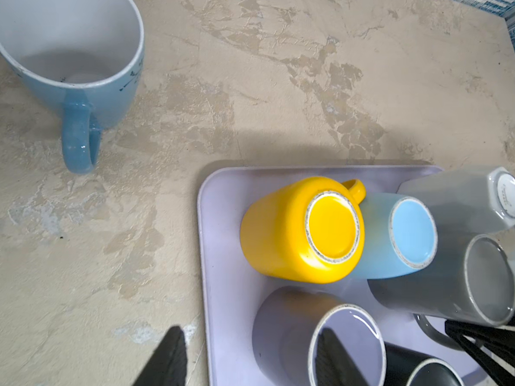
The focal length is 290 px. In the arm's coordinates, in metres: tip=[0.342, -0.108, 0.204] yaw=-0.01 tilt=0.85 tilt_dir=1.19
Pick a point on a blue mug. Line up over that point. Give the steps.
Blue mug: at (62, 17)
Going straight down, the gripper lands at: (176, 303)
Error right in the picture ≈ -0.107 m
Error up in the picture ≈ 0.191 m
Picture right, in the arm's axes = (cos(yaw), sin(yaw)) = (cos(-0.01), sin(-0.01)) = (1.000, -0.010)
Picture up, in the arm's axes = (-sin(yaw), cos(yaw)) = (0.010, 1.000)
Move = error right × picture right + error up × picture up = -0.107 × (1.000, -0.010) + 0.191 × (0.010, 1.000) = (-0.105, 0.192) m
Target = tip + move = (0.342, -0.108) + (-0.105, 0.192) = (0.237, 0.084) m
Length of the move = √((-0.105)² + 0.192²) = 0.219 m
Lined up already (within 0.02 m)? 0.219 ≥ 0.02, so no
